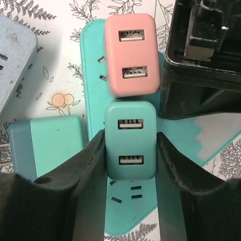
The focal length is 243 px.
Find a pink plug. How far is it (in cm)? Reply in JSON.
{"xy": [131, 55], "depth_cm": 11.7}
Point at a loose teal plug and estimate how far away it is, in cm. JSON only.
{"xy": [48, 140], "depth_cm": 15.7}
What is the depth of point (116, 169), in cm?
11.9
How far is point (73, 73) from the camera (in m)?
0.187
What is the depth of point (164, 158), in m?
0.101
